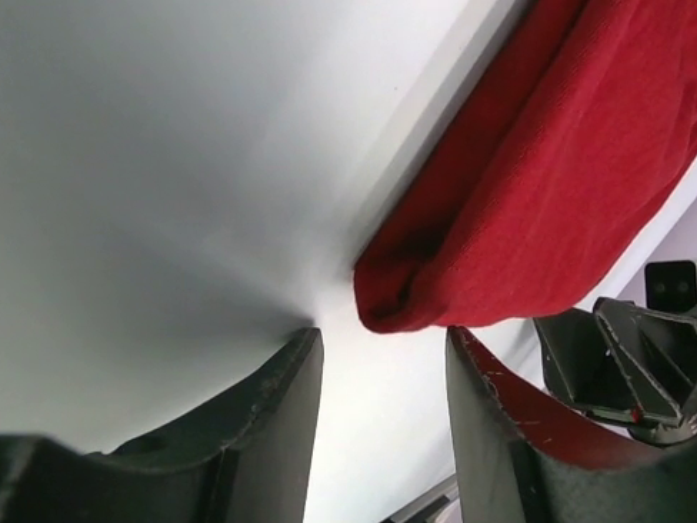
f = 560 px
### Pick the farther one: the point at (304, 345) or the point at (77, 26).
The point at (304, 345).

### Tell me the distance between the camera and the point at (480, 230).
127 mm.

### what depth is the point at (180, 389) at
124 mm.

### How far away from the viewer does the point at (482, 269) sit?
144 mm.

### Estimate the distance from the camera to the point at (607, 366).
365 mm.

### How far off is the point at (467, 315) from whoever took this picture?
163 mm.

